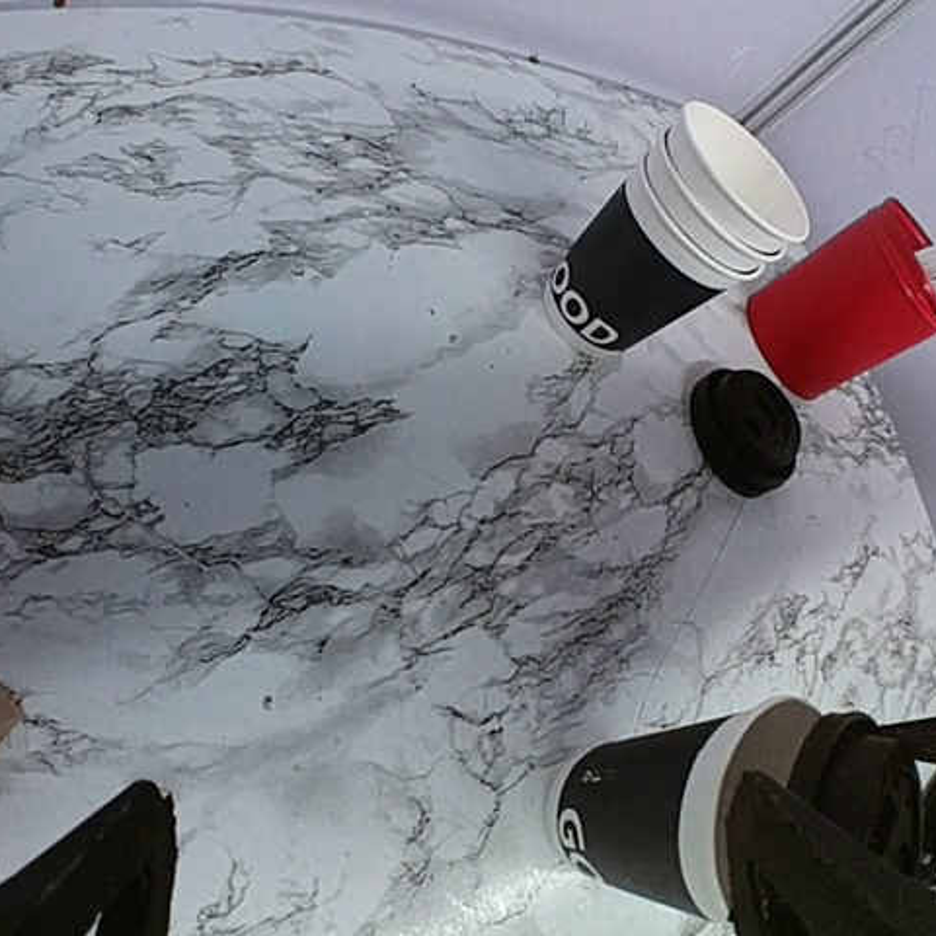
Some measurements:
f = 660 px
If someone wants to set a spoon beside the round black lid at (745, 424) on the same side as the gripper, which side, left or right, in the camera's view should they use? left
Plotting raw top-origin pixel (x, y) centers on a standard y-up chart, which point sits nearer the chart's bottom, the round black lid at (745, 424) or the small black paper cup at (636, 808)? the round black lid
If I nudge the round black lid at (745, 424) horizontally to decrease its separation from the gripper, does it move left or right? left
